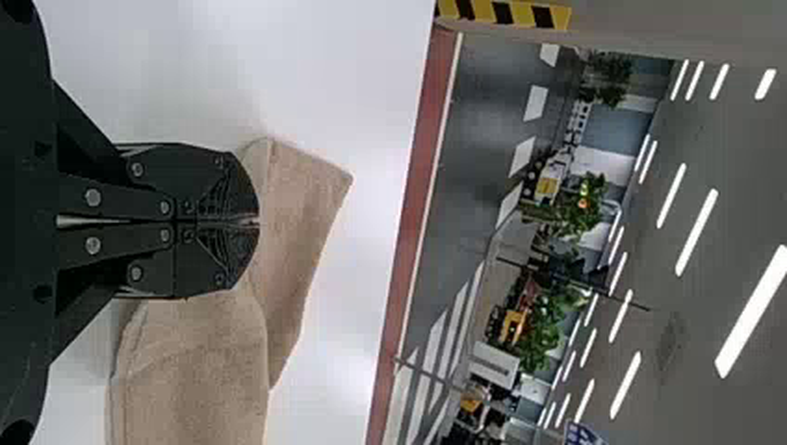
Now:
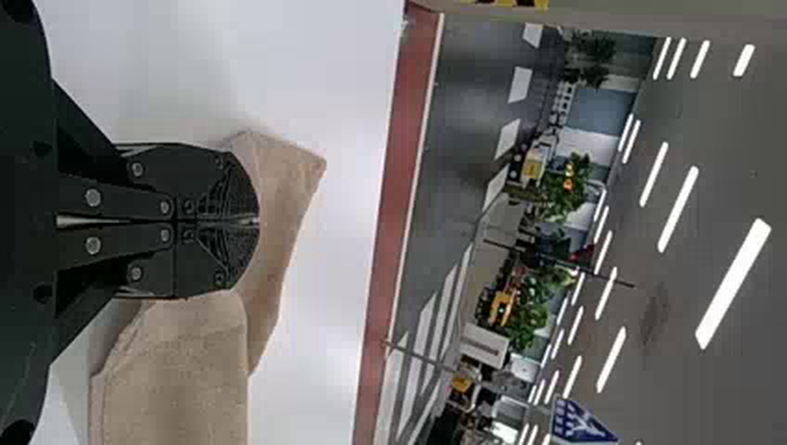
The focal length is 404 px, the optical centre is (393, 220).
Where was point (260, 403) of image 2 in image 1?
[278, 415]
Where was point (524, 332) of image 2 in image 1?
[535, 353]
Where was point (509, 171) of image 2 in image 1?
[523, 189]
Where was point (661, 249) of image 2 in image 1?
[679, 272]
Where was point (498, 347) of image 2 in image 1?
[508, 367]
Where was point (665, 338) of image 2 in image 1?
[682, 364]
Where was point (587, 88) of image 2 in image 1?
[603, 107]
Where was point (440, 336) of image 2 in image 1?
[450, 354]
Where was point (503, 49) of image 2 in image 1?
[519, 68]
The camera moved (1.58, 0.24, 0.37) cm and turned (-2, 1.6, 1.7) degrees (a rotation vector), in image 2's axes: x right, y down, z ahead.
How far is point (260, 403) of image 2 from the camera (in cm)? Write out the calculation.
Match in image 1: (278, 415)
Lens distortion: small
With the camera's turn undone = (278, 415) rotated by (2, -1.6, -1.7) degrees = (273, 403)
Shift in x = 273 - 260 = 13 px
Pixels from centre = 273 - 393 = -120 px
Depth = (focal length · move right - pixels from centre · move ahead) / shift = (404 · 1.58 - (-120) · 0.37) / 13 = (638.32 - (-44.4)) / 13 = 682.72 / 13 = 52.5 cm
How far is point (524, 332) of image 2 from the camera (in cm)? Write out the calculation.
Match in image 1: (535, 353)
Lens distortion: small
With the camera's turn undone = (535, 353) rotated by (2, -1.6, -1.7) degrees = (525, 332)
Shift in x = 525 - 524 = 1 px, too small to triangulate
Estimated depth ≈ 1043.0 cm
